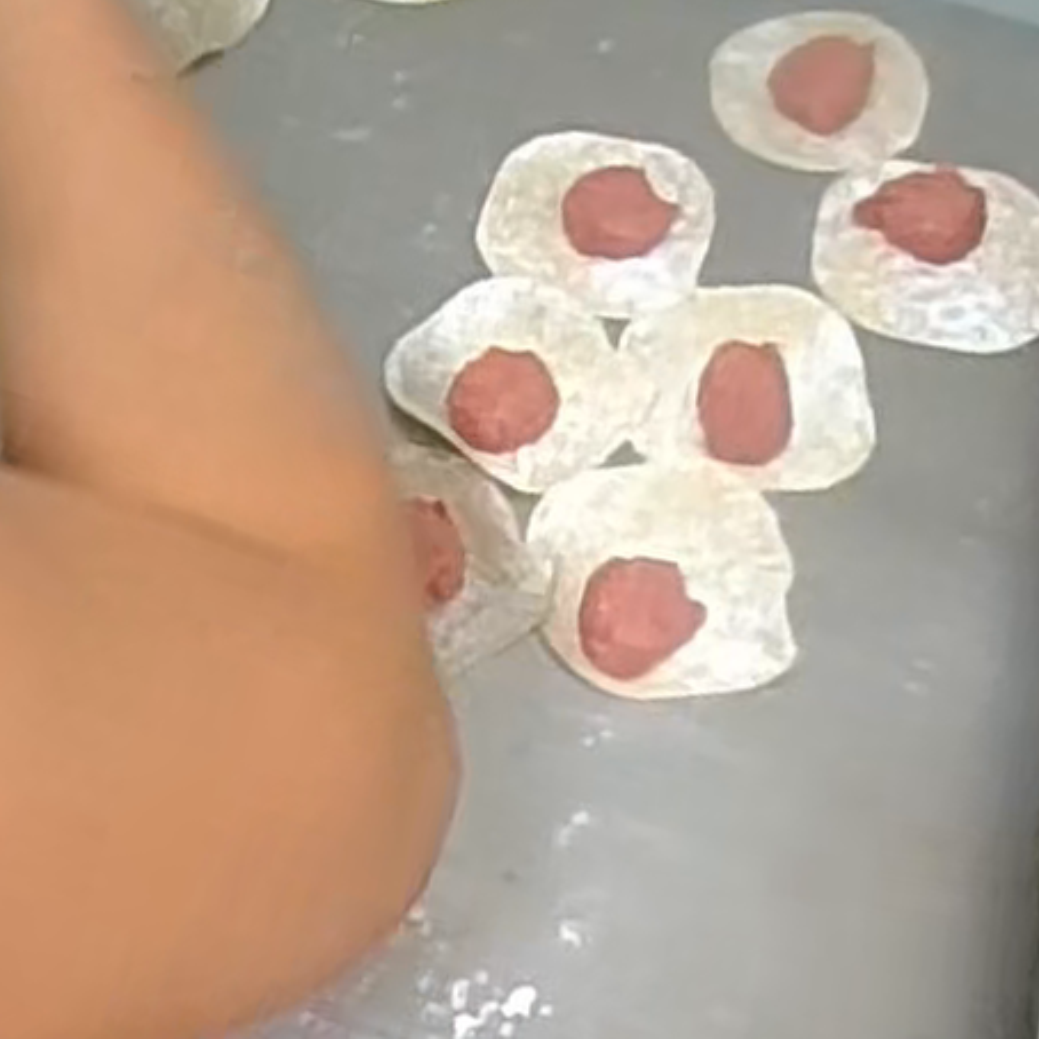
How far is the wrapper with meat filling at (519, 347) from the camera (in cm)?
60.2
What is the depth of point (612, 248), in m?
0.633
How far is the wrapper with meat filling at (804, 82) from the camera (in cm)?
66.7
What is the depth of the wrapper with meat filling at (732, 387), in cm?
59.6
